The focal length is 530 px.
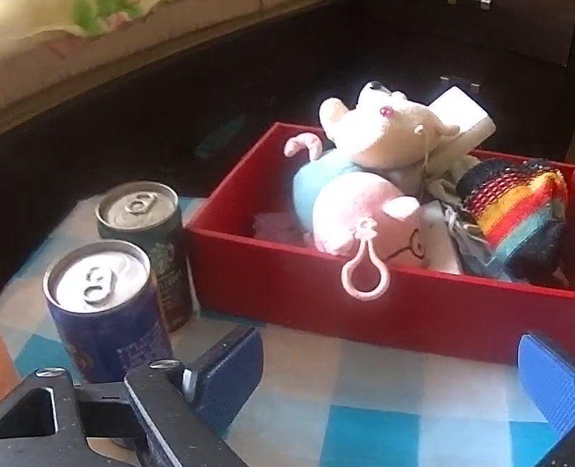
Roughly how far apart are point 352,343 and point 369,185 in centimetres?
10.2

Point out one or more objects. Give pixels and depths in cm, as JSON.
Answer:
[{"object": "pink plush toy", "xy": [358, 214], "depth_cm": 31.0}, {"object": "red box", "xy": [396, 298], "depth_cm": 29.9}, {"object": "pale plush", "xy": [389, 130], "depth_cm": 33.8}, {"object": "checked cloth", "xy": [368, 439], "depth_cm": 27.6}]

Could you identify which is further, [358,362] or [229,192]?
[229,192]

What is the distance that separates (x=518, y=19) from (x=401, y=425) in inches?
34.82

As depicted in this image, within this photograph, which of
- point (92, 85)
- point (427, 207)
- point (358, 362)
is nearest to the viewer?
point (358, 362)

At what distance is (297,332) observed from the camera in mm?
344

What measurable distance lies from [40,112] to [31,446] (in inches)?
21.31

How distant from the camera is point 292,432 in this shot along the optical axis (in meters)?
0.282

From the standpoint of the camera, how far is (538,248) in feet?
0.945

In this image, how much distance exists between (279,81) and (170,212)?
26.82 inches

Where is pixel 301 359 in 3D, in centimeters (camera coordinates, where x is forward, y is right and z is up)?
(32.6, 0.8, -7.9)

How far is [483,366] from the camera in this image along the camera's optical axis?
12.21 inches

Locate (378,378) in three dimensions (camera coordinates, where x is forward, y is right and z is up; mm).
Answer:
(310, 53, -89)

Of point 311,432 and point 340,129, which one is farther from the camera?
point 340,129

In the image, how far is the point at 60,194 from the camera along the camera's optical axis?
584 mm

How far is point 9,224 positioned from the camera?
1.730 feet

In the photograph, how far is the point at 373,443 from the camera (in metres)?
0.273

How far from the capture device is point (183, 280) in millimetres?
332
